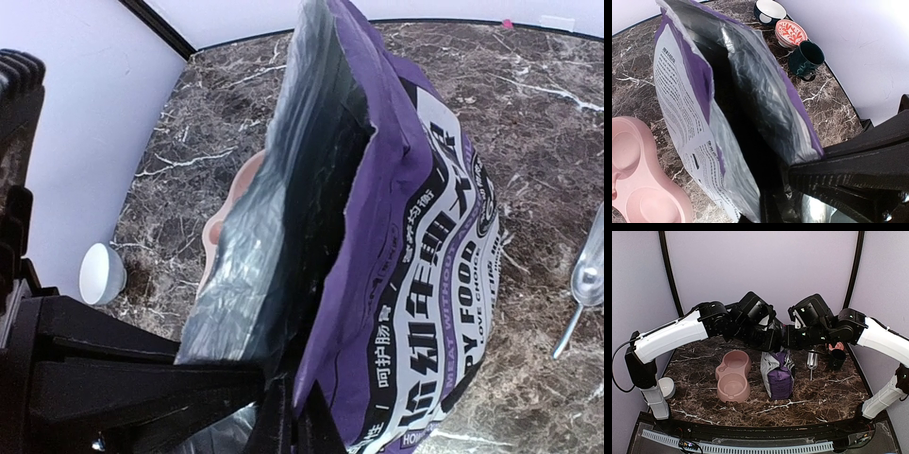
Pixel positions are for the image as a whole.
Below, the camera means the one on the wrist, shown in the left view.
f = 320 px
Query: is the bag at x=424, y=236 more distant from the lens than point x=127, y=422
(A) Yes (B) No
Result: (A)
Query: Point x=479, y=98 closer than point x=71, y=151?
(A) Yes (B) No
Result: (A)
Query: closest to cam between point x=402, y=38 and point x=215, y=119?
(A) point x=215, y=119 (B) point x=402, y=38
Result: (B)
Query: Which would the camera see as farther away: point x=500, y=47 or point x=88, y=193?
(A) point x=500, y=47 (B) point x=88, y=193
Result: (B)
